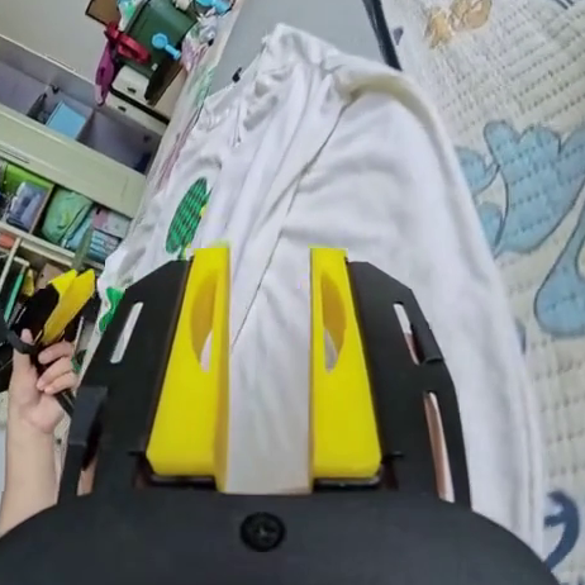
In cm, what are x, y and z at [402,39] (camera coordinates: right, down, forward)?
(13.2, -28.2, 33.6)

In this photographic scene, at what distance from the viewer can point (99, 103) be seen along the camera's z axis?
2476 mm

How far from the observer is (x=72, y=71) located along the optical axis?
2586 millimetres

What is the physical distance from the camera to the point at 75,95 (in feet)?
9.57

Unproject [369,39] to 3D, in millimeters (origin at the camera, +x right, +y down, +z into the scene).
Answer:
(99, -300, 361)

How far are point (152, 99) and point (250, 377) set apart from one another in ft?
8.78

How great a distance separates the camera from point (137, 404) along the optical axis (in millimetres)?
70

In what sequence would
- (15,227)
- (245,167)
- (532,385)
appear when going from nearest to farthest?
(532,385) → (245,167) → (15,227)

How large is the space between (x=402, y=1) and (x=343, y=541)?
1.748 ft

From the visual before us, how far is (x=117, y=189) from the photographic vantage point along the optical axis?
316.9 centimetres

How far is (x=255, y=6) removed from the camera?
1.01 m

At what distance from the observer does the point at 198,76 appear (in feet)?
4.53

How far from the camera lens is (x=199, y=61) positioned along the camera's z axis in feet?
5.13

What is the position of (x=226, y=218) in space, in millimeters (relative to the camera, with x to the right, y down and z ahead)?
(-86, -96, 451)

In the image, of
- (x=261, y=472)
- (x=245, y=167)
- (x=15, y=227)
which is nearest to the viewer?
(x=261, y=472)

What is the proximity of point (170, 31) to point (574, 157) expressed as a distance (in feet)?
9.01

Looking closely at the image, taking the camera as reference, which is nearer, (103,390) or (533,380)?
(103,390)

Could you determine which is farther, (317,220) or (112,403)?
(317,220)

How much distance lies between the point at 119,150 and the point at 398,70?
399.1 cm

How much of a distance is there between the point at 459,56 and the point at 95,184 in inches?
137.68

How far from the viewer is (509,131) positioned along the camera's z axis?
224 millimetres

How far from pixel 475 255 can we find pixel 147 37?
111.75 inches
